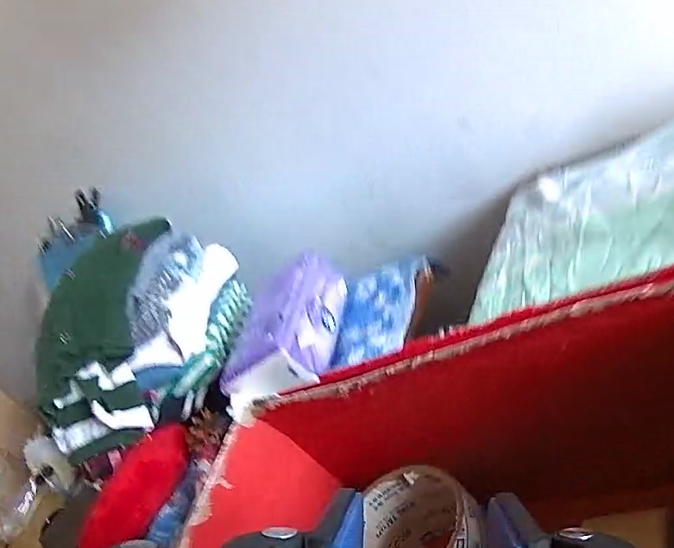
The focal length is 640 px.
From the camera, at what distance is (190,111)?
769mm

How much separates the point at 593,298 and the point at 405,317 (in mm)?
376

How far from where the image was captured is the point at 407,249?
78.4 cm

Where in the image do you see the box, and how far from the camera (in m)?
(601, 389), 0.251 m

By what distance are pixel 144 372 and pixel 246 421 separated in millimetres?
388

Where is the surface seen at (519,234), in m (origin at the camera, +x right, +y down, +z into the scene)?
(0.160, -0.037, 0.557)

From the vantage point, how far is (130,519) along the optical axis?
586 mm

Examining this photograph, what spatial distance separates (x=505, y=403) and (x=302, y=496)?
0.452ft

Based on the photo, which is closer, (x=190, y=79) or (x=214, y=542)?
(x=214, y=542)

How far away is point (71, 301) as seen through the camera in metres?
0.712

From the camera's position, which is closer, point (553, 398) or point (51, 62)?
point (553, 398)

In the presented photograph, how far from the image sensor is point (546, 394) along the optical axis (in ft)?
0.868

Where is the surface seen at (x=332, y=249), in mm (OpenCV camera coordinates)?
(-6, -31, 834)

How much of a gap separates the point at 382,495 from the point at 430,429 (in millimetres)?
59

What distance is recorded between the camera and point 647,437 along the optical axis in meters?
0.260

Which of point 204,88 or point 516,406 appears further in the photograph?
point 204,88

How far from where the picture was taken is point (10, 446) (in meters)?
1.097

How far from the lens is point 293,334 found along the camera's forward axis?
0.604 metres
